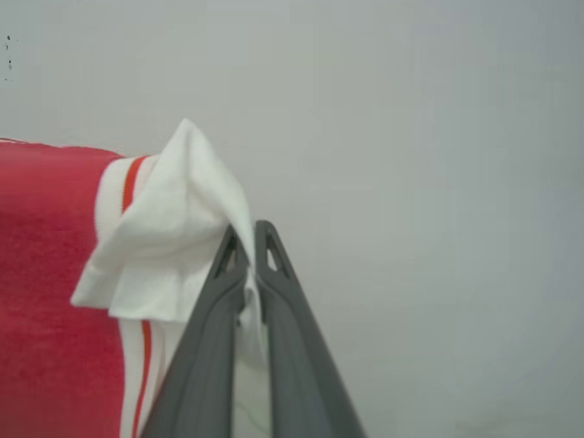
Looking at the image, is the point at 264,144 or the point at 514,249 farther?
the point at 514,249

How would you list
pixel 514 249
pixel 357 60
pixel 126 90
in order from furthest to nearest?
1. pixel 514 249
2. pixel 126 90
3. pixel 357 60

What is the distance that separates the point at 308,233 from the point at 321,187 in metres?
0.06

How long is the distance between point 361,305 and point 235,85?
297 millimetres

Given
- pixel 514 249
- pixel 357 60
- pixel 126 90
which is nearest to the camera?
pixel 357 60

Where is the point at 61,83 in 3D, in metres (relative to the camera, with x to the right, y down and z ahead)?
(-0.250, -0.149, 0.305)

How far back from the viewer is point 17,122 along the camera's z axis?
0.31 metres

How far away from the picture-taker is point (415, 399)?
455 mm

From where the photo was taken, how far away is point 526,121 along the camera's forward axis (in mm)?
289

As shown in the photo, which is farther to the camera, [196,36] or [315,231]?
[315,231]

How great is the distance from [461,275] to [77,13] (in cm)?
52.2

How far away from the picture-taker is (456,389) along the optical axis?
455 millimetres

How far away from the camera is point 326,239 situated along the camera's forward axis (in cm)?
38.0

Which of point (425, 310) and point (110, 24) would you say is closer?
point (110, 24)

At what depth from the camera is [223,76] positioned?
319 millimetres

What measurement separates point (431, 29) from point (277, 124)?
0.16m

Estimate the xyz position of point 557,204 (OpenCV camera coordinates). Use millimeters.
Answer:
(285, -16, 371)

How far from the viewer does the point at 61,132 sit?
319 millimetres

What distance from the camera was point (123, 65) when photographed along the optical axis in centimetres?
30.8

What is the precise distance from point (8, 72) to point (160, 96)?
0.17 m

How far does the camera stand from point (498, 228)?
15.53 inches

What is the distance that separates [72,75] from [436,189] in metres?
0.42

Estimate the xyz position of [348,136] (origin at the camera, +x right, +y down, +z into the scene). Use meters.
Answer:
(0.059, -0.088, 0.344)
